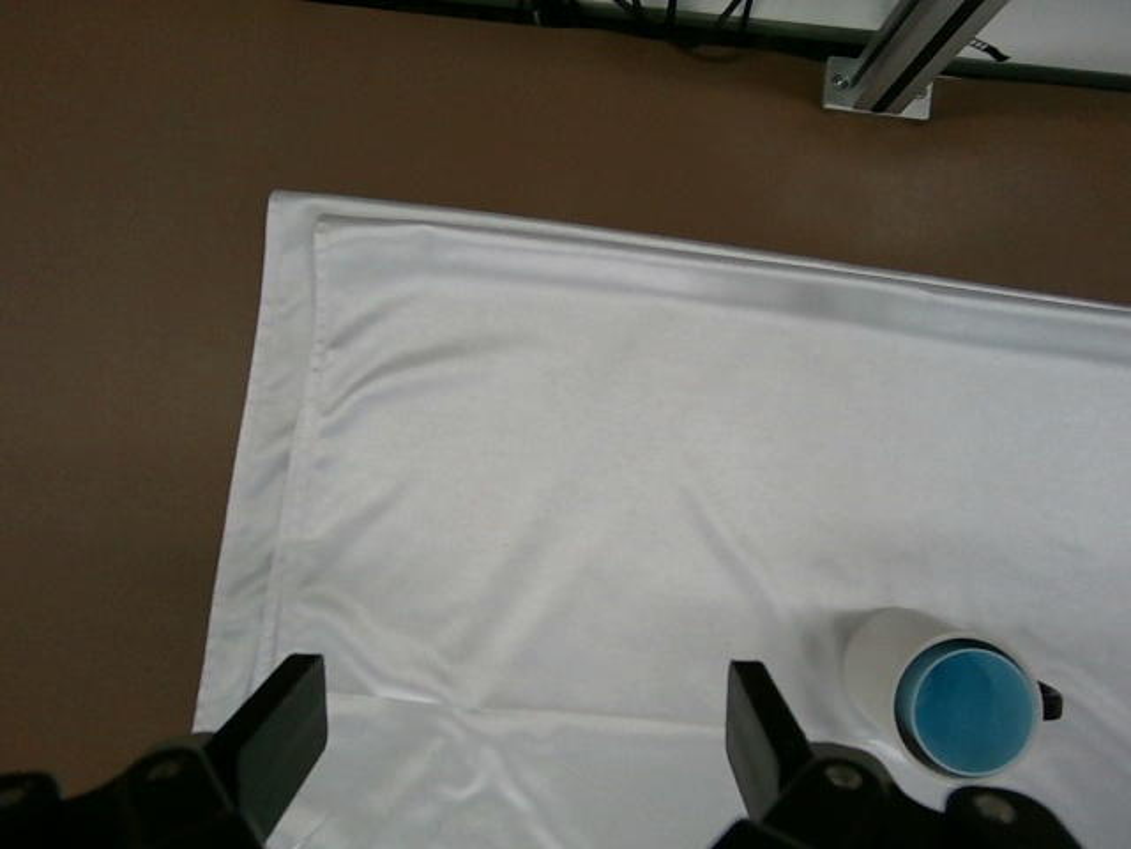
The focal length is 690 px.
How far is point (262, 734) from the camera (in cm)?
11.9
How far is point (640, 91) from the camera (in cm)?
51.9
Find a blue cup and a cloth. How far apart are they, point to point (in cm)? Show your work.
Blue cup: pixel (967, 706), depth ≈ 44.2 cm
Cloth: pixel (559, 469), depth ≈ 50.8 cm
Difference in the image plane ≈ 30.7 cm
Depth difference = 50.8 - 44.2 = 6.6 cm
Total distance = √(difference in the image plane² + depth difference²) = √(30.7² + 6.6²) = 31.4 cm
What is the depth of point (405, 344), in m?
0.512
